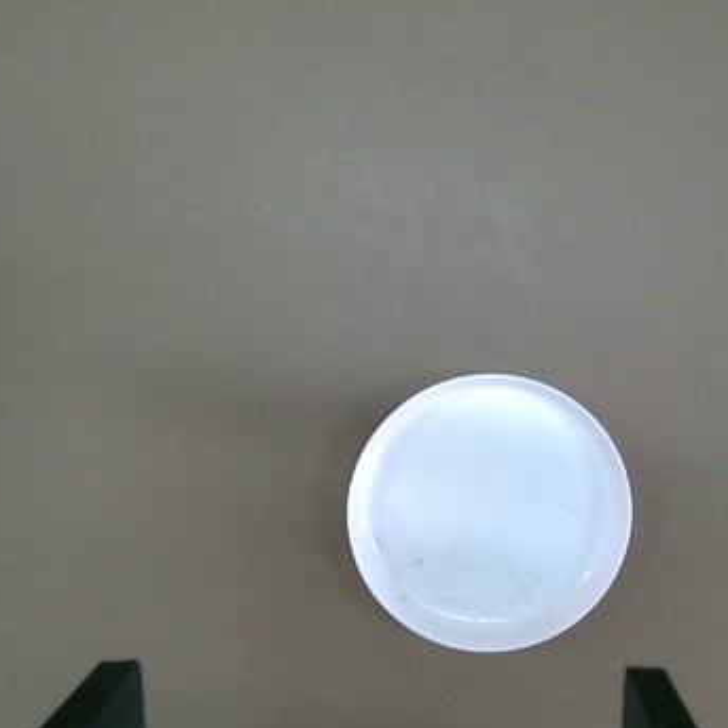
1. Please check if the fingers are aligned to the plate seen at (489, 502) within 4.4 centimetres. Reply YES or NO.
NO
2. If the end effector travels 20 centimetres straight along where it's pointed, does it stop short of the plate? Reply YES or NO.
YES
